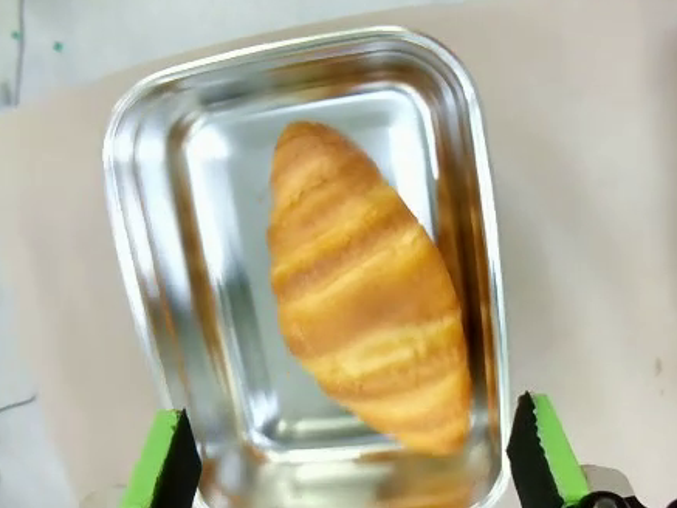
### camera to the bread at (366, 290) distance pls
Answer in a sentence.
Its depth is about 19.4 cm.

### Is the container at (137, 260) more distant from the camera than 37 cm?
Nope

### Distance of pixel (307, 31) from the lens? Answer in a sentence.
That's 22.2 cm.

